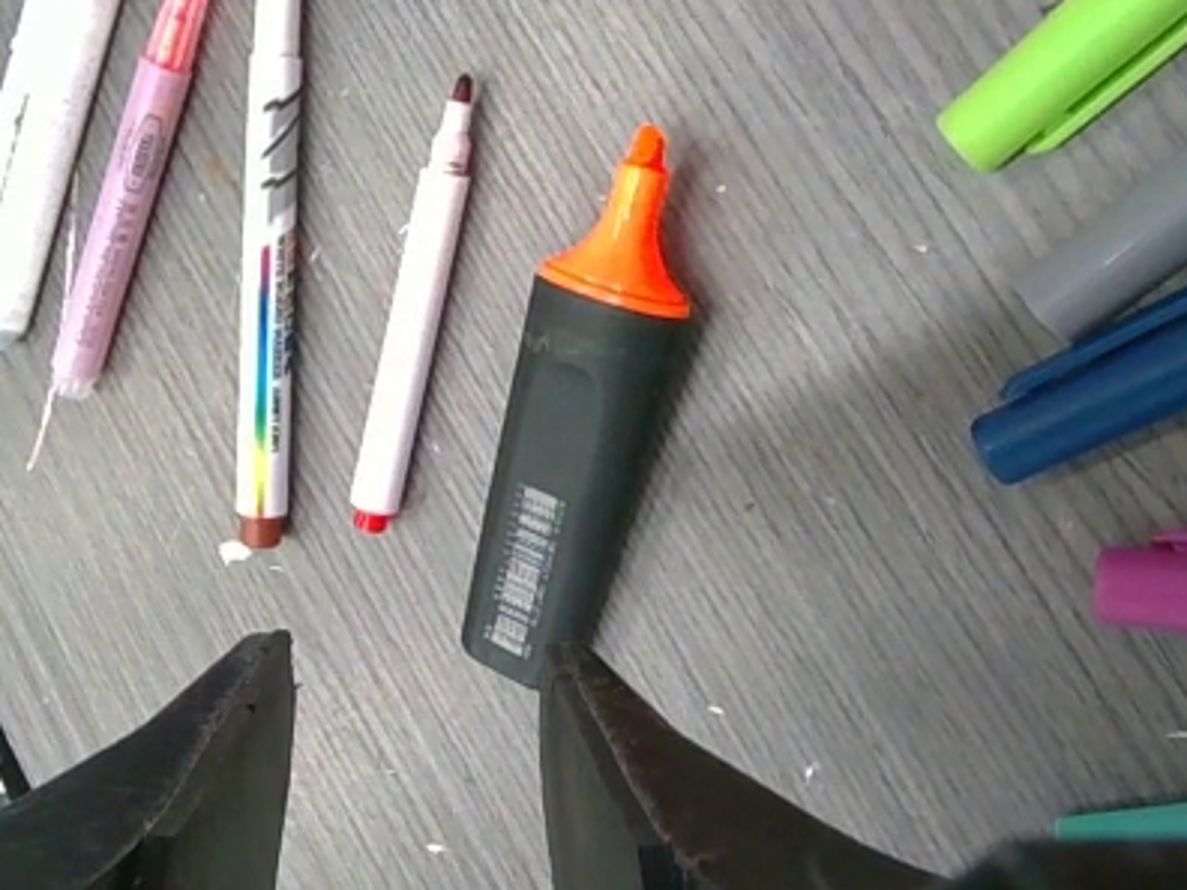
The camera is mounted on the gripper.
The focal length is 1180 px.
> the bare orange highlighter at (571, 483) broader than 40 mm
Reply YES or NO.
NO
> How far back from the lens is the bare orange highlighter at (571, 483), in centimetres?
20.0 cm
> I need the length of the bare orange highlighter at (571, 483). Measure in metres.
0.099 m
